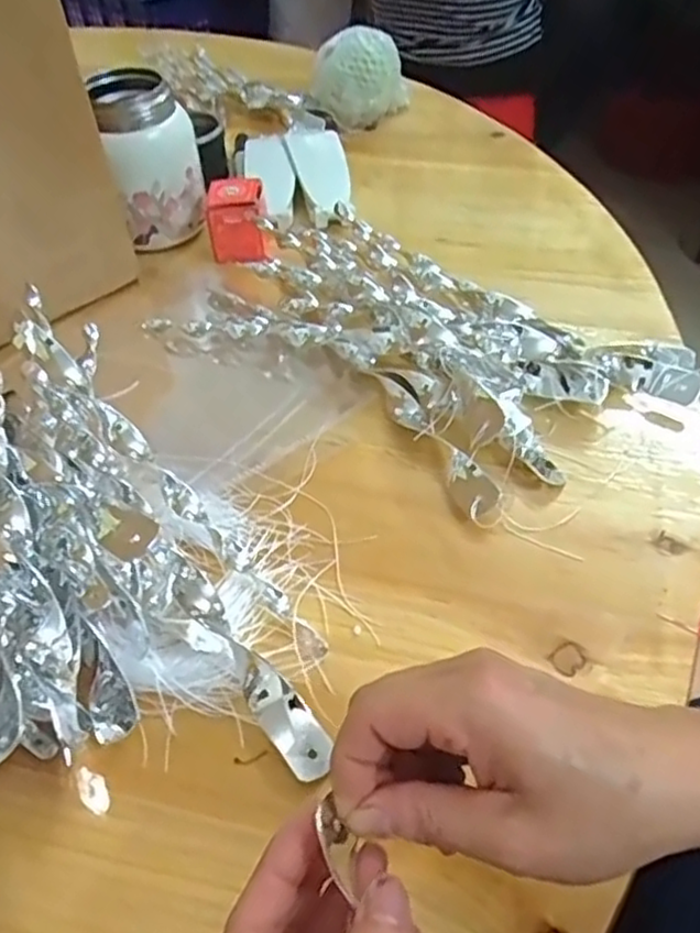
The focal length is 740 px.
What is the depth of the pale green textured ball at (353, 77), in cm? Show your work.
Edge pixels: (359, 25), (359, 129)
Actual span ≈ 10.8 cm
Apparent span = 129 - 25 = 104 px
Depth = focal length × actual span / apparent span = 740 × 10.8 / 104 = 76.8 cm
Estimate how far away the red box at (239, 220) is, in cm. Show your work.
Edge pixels: (235, 177), (235, 262)
Actual span ≈ 7.2 cm
Apparent span = 262 - 177 = 85 px
Depth = focal length × actual span / apparent span = 740 × 7.2 / 85 = 62.7 cm
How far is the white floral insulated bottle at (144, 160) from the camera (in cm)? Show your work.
Edge pixels: (124, 68), (179, 246)
Actual span ≈ 15.5 cm
Apparent span = √((179 - 124)² + (246 - 68)²) = 186 px
Depth = focal length × actual span / apparent span = 740 × 15.5 / 186 = 61.7 cm
